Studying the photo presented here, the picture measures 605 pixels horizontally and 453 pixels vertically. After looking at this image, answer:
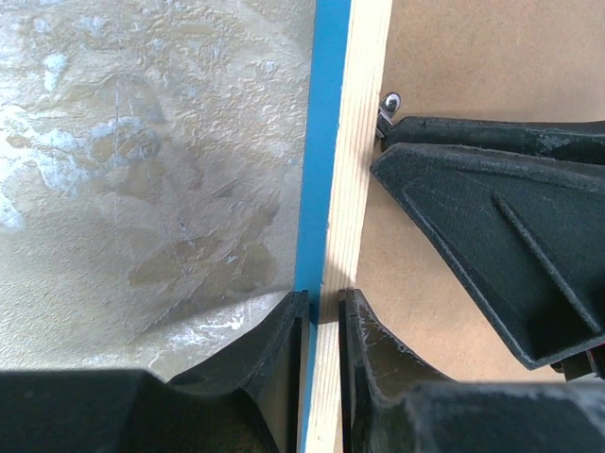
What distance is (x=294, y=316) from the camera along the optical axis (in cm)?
11.3

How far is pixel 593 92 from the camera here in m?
0.203

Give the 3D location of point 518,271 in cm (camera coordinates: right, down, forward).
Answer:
(6.7, 1.4, 11.9)

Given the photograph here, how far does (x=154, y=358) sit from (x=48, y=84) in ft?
0.291

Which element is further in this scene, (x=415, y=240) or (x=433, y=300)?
(x=433, y=300)

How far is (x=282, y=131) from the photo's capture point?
0.137 meters

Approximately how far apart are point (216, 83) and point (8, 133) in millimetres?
52

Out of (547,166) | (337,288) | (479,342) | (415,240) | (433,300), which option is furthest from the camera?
(479,342)

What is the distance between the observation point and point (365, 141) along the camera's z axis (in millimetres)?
142

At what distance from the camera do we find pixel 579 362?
12.0cm

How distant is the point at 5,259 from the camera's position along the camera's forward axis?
11.4 centimetres

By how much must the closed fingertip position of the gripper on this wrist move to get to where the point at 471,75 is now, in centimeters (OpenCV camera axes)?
(6.0, -8.9, 1.2)

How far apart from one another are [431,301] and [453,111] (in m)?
0.095

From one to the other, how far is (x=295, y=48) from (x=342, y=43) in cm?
1.5

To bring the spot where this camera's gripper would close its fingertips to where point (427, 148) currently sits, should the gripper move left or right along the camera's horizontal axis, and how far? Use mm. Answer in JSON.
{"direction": "right", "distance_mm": 28}

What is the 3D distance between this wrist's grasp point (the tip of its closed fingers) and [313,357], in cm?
2.8

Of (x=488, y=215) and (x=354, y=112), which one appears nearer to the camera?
(x=488, y=215)

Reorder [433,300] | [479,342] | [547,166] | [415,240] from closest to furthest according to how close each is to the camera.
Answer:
[547,166] → [415,240] → [433,300] → [479,342]

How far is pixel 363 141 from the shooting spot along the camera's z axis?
0.141 meters

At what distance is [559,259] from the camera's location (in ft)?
0.361

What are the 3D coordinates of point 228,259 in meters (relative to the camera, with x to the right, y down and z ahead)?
(-0.025, 0.011, 0.144)

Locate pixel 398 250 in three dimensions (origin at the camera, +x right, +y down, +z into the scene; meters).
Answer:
(0.043, 0.011, 0.178)

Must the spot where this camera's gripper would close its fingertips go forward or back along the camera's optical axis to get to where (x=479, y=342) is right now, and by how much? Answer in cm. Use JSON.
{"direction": "forward", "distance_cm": 8.7}

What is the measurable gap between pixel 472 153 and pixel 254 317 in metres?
0.098

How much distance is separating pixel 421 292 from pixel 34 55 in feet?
0.556

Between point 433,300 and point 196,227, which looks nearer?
point 196,227

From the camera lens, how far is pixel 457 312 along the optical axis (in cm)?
21.5
